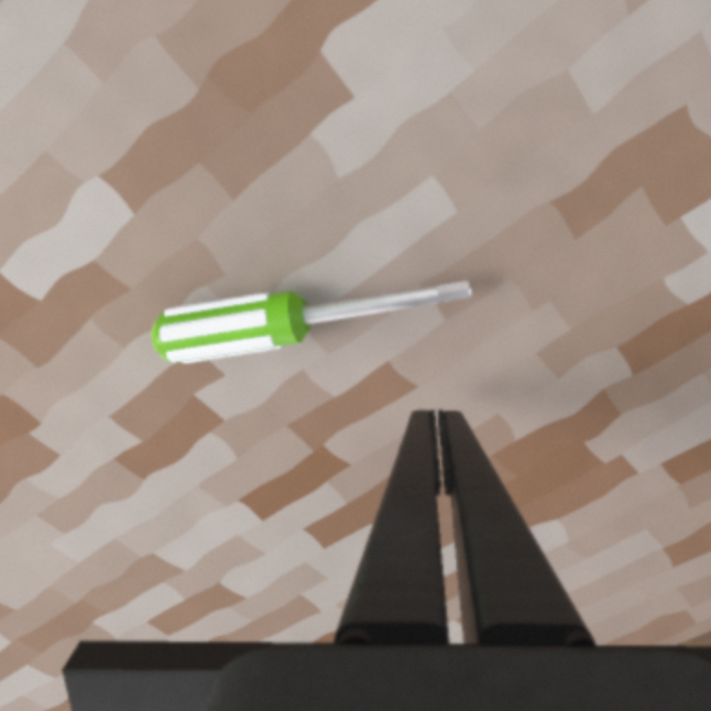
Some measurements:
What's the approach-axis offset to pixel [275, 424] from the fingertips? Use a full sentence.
Measured along the approach axis, the fingertips are short of pixel [275, 424] by 2.0 centimetres.
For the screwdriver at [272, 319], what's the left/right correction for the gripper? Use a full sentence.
I need to move sideways to line up with the screwdriver at [272, 319], and the move is 5.0 centimetres to the left.
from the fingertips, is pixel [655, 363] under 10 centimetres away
Yes
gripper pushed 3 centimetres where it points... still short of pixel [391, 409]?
No
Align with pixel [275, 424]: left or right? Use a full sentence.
Horizontally, pixel [275, 424] is offset from the gripper to the left.
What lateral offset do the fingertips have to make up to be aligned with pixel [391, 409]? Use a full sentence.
The arm's lateral step to align the jaws with pixel [391, 409] is 1.5 centimetres to the left.
